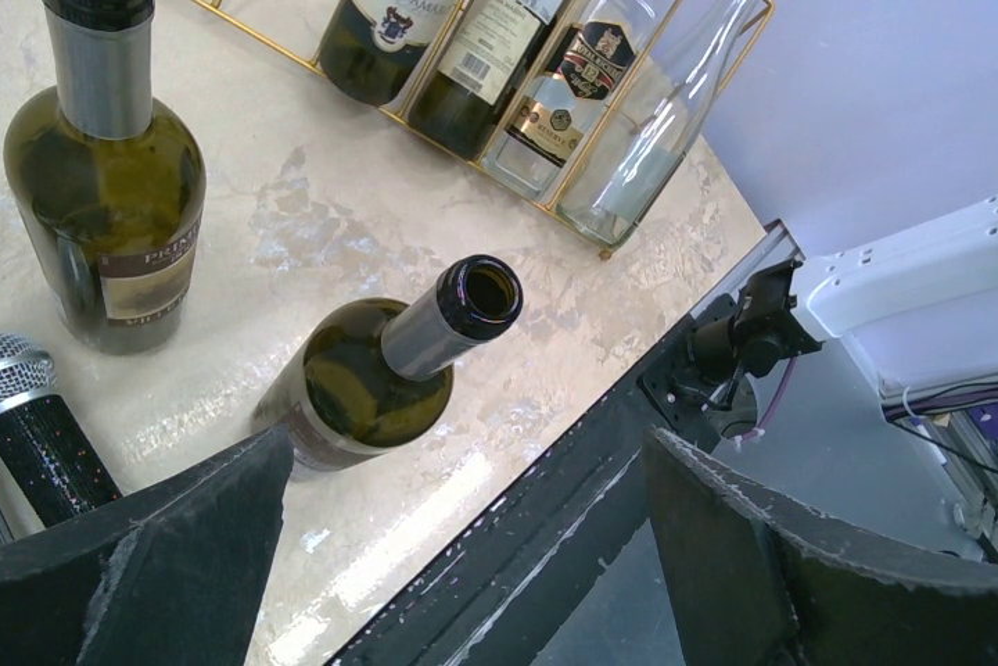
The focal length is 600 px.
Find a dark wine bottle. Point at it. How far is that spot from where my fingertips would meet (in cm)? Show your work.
Where the fingertips would meet: pixel (465, 436), depth ≈ 14.8 cm
Dark wine bottle: pixel (502, 31), depth ≈ 49.1 cm
Forward = object depth - fingertip depth = 49.1 - 14.8 = 34.3 cm
Right of the fingertips ≈ 1.2 cm
Down from the fingertips ≈ -27.9 cm
Straight-line distance = √(forward² + right² + down²) = √(34.3² + 1.2² + (-27.9)²) = 44.2 cm
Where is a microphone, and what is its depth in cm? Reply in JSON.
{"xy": [0, 368], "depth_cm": 32.1}
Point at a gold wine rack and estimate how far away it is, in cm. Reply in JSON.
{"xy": [395, 111], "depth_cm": 56.3}
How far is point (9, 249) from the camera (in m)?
0.381
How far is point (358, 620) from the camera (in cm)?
41.8
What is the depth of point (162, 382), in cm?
40.3
